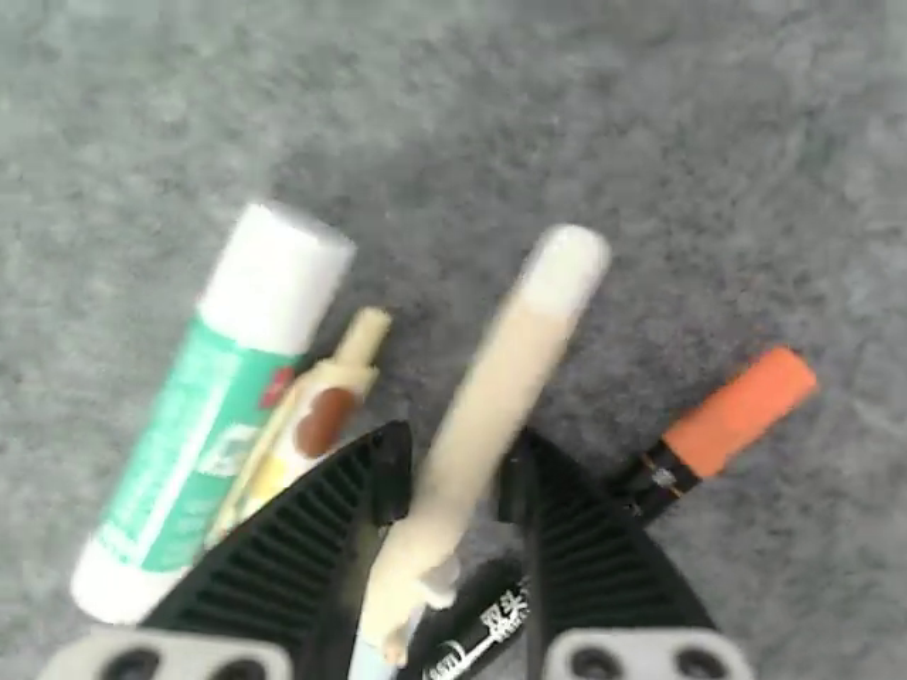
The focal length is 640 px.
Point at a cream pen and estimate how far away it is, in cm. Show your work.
Position in the image: (525, 327)
Opposite edges: (434, 437), (497, 466)
Size in pixels = sqrt((497 - 434)^2 + (466 - 437)^2) = 69 px
True size ≈ 1.3 cm
Distance from the camera = focal length * true size / size in pixels = 640 * 1.3 / 69 = 12.1 cm
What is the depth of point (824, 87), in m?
0.105
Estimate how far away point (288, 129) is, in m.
0.117
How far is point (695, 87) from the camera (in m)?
0.108
